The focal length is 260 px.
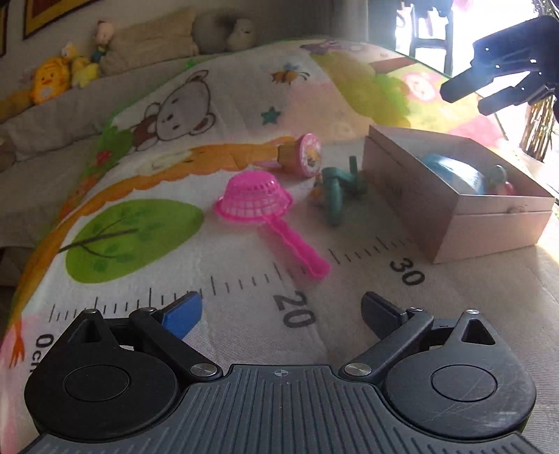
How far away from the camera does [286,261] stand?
208 mm

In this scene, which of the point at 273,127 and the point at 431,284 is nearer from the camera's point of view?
the point at 431,284

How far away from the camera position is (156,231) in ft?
0.79

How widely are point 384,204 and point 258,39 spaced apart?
1.20m

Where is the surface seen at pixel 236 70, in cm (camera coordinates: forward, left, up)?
(54.0, 10.5, 38.8)

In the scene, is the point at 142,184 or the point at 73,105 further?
the point at 73,105

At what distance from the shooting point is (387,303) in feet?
0.36

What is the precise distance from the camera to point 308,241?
226 millimetres

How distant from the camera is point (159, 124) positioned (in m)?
0.59

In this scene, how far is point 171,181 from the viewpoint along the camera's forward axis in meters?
0.32

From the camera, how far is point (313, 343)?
14.9cm

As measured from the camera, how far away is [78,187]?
519 millimetres

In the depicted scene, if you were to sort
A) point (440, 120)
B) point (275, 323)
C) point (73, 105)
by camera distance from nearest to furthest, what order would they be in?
point (275, 323), point (440, 120), point (73, 105)

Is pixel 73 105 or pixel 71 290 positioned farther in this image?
pixel 73 105

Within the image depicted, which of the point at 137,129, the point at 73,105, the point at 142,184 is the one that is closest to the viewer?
the point at 142,184

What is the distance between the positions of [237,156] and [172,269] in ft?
0.81

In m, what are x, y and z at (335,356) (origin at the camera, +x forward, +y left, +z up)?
(0.140, -0.033, -0.075)

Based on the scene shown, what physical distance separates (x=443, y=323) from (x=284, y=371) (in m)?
0.07

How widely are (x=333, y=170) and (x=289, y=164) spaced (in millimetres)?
88

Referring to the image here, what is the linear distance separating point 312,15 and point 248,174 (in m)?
1.10

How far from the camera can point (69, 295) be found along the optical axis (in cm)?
16.7

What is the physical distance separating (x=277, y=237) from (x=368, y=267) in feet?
0.27

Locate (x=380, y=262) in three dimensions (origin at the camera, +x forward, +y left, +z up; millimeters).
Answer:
(204, -83, -26)
